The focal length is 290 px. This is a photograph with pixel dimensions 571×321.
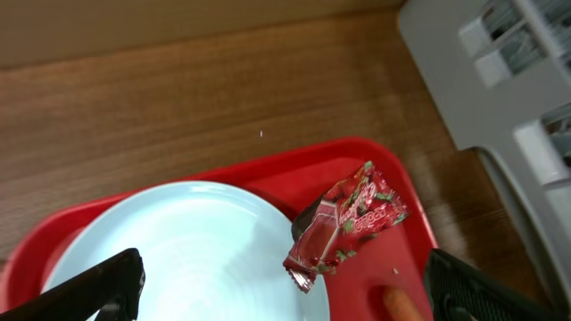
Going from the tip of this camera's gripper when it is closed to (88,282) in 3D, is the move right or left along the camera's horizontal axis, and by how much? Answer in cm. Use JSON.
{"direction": "left", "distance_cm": 4.7}

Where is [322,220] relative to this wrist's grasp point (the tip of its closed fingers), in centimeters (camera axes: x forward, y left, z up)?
(11.2, -2.7, -0.9)

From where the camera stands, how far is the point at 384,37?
1.002 ft

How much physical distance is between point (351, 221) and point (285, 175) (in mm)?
65

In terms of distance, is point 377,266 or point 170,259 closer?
point 170,259

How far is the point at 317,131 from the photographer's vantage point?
263 millimetres

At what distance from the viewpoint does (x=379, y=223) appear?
0.24 metres

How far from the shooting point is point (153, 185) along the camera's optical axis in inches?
9.03

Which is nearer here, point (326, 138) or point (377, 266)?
point (377, 266)

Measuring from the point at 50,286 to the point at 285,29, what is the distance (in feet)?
0.92

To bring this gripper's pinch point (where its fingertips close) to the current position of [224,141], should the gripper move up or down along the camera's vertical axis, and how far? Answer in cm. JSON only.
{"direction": "up", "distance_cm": 5.1}

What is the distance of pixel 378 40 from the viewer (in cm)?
30.3

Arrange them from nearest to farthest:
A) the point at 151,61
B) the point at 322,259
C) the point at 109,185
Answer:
1. the point at 322,259
2. the point at 109,185
3. the point at 151,61

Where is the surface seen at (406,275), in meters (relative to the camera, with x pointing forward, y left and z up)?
(0.235, -0.099, -0.094)

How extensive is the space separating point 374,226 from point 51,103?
285 millimetres

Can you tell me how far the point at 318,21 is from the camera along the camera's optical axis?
0.30 metres

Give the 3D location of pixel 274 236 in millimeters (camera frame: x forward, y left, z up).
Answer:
(218, 8, -57)

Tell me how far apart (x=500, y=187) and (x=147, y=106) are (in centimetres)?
32.6

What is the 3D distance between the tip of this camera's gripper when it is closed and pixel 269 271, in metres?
0.13

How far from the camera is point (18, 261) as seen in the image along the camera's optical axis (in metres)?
0.19

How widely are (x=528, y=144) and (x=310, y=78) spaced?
0.608ft

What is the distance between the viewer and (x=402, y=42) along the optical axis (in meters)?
0.31

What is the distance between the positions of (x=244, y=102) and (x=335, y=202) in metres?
0.12

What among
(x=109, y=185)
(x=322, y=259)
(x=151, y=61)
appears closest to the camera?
(x=322, y=259)

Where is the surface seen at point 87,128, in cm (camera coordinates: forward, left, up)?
(23.4, 16.2, 2.7)

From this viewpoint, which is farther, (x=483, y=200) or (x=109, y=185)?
(x=483, y=200)

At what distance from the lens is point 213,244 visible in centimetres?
21.7
